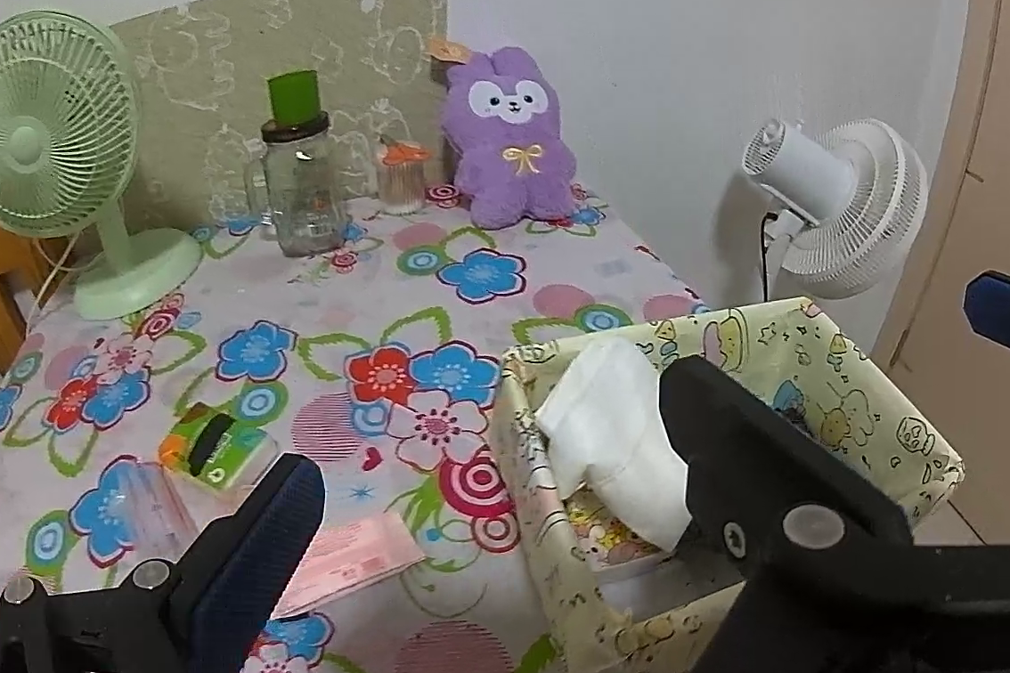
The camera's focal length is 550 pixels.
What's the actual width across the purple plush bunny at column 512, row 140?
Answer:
about 13.3 cm
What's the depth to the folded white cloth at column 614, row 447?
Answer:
about 22.6 cm
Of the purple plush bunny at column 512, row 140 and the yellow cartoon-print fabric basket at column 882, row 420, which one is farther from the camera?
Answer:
the purple plush bunny
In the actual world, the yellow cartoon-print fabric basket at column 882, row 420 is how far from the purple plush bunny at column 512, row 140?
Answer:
about 45.5 cm
